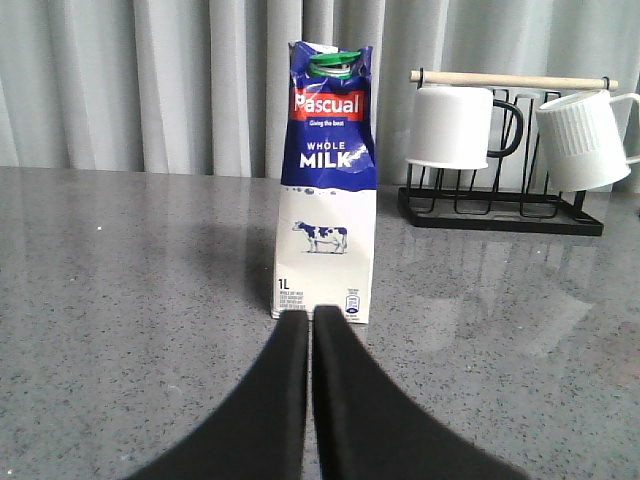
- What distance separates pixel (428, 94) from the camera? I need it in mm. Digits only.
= 537
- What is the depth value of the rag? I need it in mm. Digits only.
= not in frame
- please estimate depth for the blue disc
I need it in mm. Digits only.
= blue disc not visible
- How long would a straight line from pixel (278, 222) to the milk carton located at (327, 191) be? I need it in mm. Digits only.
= 43
